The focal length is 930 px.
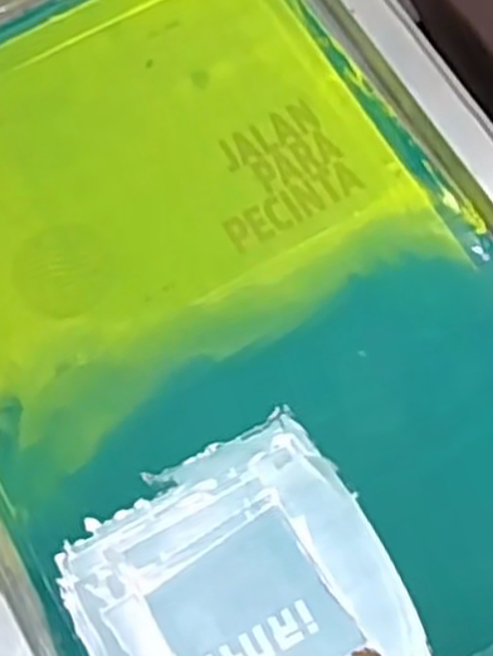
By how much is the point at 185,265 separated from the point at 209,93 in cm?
14.2

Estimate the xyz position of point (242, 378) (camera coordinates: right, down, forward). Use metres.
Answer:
(-0.003, 0.034, 0.620)

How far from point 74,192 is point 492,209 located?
0.297m

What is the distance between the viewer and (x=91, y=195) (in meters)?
0.685

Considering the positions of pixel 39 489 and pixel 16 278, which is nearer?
pixel 39 489

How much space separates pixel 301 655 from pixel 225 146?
1.185ft

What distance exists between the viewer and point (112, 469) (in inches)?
23.67

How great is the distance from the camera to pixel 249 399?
615mm

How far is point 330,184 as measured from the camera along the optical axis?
0.675 meters

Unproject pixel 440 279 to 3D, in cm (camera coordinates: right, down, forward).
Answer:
(13.3, -3.3, 63.9)

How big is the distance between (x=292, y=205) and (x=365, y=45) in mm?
135

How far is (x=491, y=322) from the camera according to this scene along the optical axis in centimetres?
62.6

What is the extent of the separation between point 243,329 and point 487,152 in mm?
209

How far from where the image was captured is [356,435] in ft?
1.971

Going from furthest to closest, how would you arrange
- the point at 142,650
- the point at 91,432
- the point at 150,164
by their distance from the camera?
the point at 150,164 → the point at 91,432 → the point at 142,650

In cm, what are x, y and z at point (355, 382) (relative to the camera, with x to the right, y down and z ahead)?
(7.2, 3.6, 61.4)

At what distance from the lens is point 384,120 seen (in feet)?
2.272

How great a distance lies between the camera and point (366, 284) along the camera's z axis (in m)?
0.639

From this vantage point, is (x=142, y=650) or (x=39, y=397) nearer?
(x=142, y=650)

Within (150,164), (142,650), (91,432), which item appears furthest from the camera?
(150,164)

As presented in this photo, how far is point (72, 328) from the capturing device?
2.111ft

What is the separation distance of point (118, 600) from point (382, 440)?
0.643ft

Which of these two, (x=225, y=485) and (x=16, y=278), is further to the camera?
(x=16, y=278)
